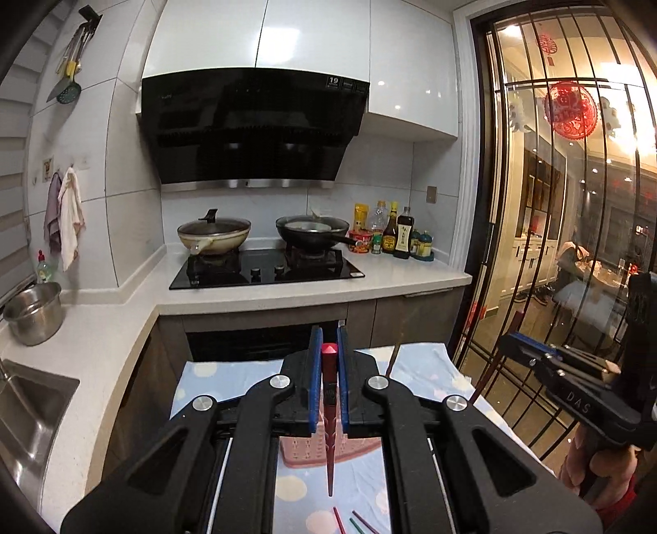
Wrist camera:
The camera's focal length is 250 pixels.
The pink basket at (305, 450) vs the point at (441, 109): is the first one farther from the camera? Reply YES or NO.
NO

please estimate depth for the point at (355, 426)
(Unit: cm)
It's roughly 6.2 centimeters from the lens.

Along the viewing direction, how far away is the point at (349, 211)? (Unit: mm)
Depth: 1413 millimeters.

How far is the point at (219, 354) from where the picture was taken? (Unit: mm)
About 818 millimeters.

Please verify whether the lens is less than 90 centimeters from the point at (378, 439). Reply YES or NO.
YES

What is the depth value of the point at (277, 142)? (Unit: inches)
40.2 inches, roughly.

